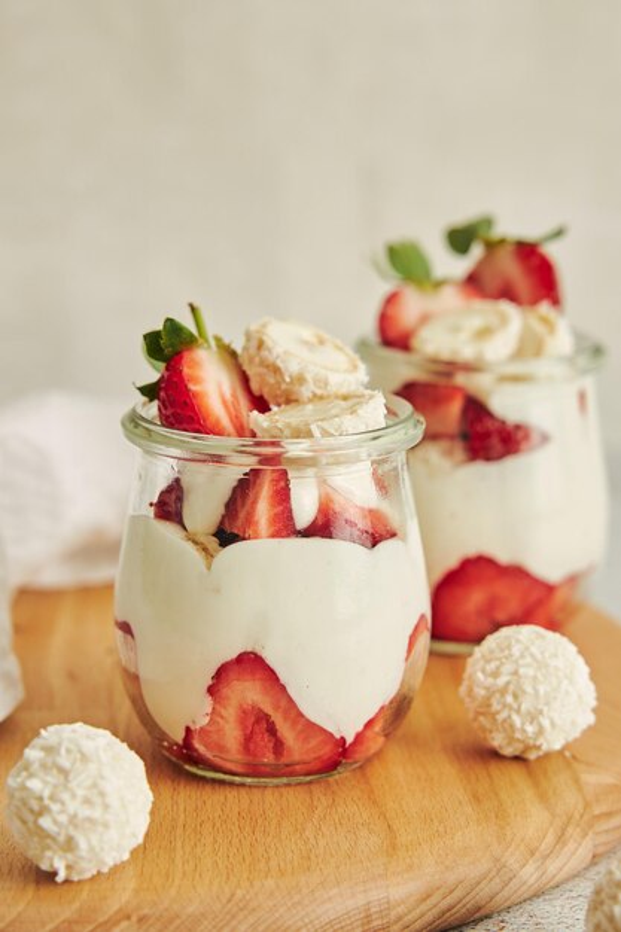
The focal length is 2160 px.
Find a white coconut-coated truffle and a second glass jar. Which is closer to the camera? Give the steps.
White coconut-coated truffle: pixel (527, 691), depth ≈ 47.9 cm
Second glass jar: pixel (504, 486), depth ≈ 54.7 cm
Compare the depths: 47.9 < 54.7
Answer: white coconut-coated truffle
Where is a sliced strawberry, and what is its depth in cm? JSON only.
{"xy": [259, 727], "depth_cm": 46.1}
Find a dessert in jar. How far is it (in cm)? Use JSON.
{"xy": [271, 556], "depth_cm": 45.3}
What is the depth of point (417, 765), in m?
0.488
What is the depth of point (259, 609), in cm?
45.5
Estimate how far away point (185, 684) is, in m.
0.464
